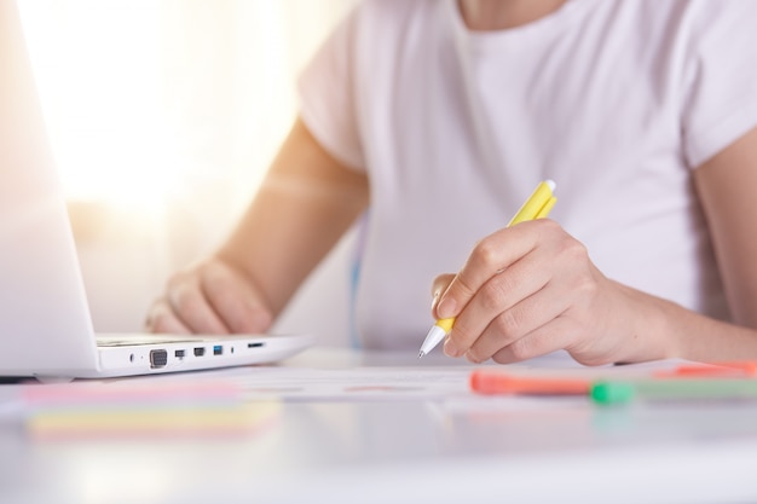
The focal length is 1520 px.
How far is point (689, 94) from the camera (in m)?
1.166
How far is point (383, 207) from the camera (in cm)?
136.5
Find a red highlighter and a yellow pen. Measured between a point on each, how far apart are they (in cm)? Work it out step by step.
Red highlighter: at (526, 384), depth ≈ 72.5 cm
Yellow pen: at (524, 214), depth ≈ 96.1 cm
Difference in the image plane ≈ 9.0 cm
Depth difference = 96.1 - 72.5 = 23.6 cm
Total distance = √(difference in the image plane² + depth difference²) = √(9.0² + 23.6²) = 25.3 cm
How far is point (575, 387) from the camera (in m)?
0.722
